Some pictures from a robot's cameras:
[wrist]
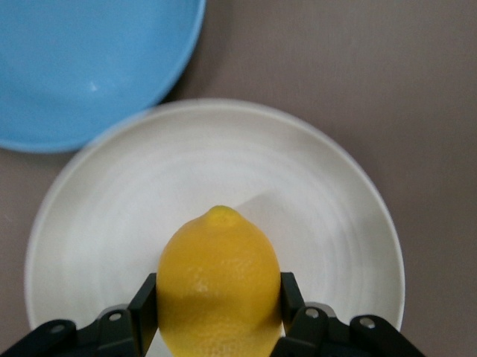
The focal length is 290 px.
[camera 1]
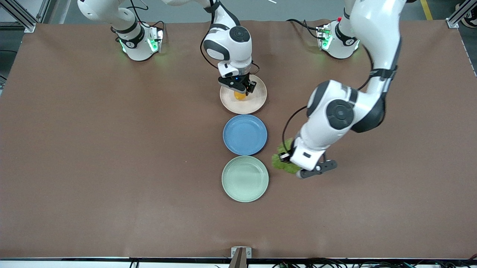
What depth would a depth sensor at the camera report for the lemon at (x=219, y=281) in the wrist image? 12.1 cm
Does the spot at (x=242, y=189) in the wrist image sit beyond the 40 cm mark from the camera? no
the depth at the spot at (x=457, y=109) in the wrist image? 18.9 cm
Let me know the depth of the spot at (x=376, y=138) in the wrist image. 19.2 cm
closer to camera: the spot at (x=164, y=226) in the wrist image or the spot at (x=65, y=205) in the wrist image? the spot at (x=65, y=205) in the wrist image
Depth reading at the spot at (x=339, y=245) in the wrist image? 18.0 cm
